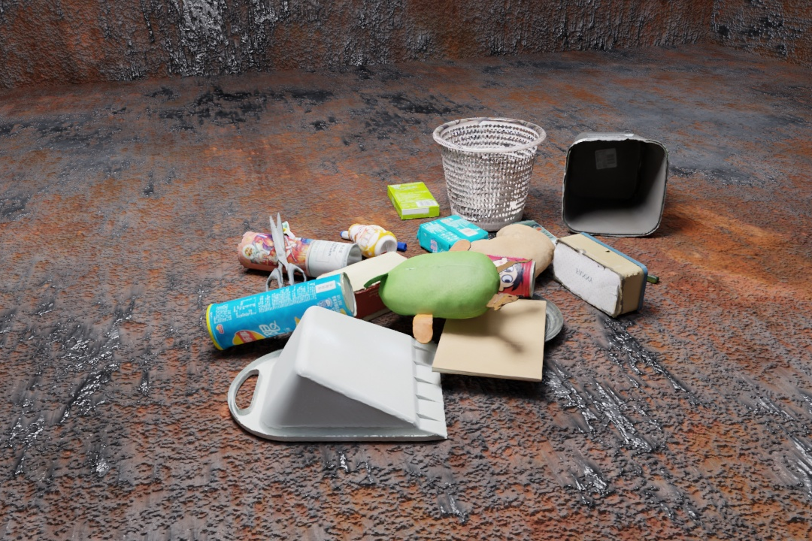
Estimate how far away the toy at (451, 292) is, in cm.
104.4
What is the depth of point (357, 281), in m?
1.100
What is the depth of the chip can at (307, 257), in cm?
124.3
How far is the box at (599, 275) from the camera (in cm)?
115.1
